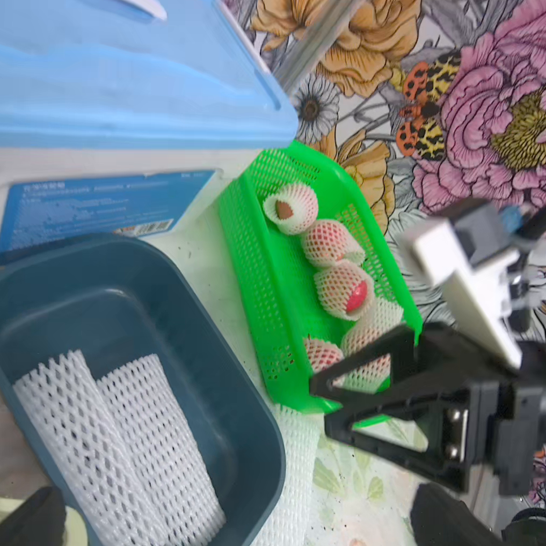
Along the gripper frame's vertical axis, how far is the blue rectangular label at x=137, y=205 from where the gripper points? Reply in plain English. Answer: To line the gripper up with the blue rectangular label in its own frame, it must move 1.6 cm up.
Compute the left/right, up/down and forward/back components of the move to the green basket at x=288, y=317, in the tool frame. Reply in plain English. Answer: The fingertips will meet the green basket at x=288, y=317 after a gripper-frame move of 4.5 cm right, 8.7 cm down and 25.4 cm forward.
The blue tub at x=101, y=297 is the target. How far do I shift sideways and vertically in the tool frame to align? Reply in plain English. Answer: The alignment correction needed for the blue tub at x=101, y=297 in the gripper's frame is 13.4 cm left and 6.2 cm down.
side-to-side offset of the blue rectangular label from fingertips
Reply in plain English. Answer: Compared with the fingertips, the blue rectangular label sits off to the side by 9.4 cm left.
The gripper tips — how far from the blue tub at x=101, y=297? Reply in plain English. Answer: The blue tub is located 28.8 cm from the end effector's fingertips.
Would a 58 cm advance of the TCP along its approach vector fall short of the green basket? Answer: no
